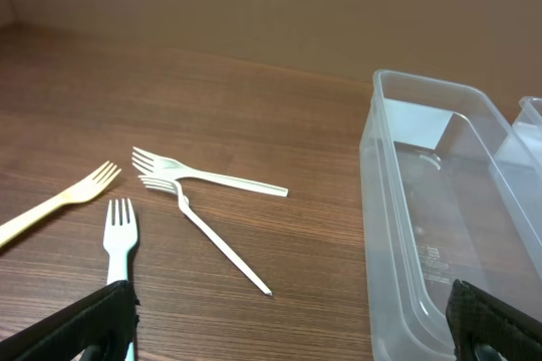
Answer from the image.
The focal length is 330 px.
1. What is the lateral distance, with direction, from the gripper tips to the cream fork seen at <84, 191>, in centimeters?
19.4cm left
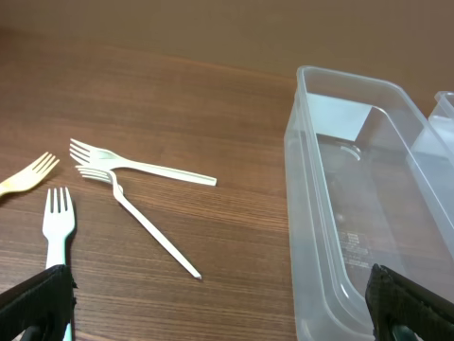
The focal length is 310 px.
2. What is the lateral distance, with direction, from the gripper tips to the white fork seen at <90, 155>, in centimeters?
14.8cm left
